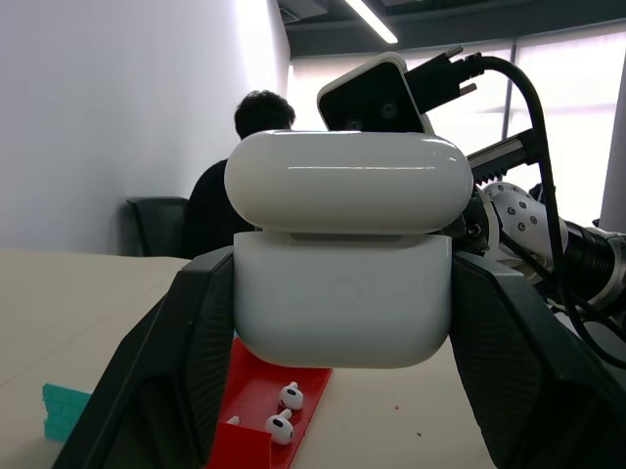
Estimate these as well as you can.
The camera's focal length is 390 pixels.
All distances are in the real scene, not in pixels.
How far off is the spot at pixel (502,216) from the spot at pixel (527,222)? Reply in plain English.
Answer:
The distance from the spot at pixel (527,222) to the spot at pixel (502,216) is 17mm.
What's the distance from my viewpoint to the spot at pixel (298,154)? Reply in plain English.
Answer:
From where the picture was taken, the spot at pixel (298,154) is about 80mm away.
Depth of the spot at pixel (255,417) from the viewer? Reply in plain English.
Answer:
The camera is separated from the spot at pixel (255,417) by 280mm.
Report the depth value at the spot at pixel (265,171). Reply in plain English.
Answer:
In this image, the depth of the spot at pixel (265,171) is roughly 79mm.
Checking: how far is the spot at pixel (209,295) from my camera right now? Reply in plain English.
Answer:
The camera's distance to the spot at pixel (209,295) comes out to 74mm.
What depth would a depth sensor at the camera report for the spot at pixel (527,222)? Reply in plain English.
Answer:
The camera's distance to the spot at pixel (527,222) comes out to 238mm.
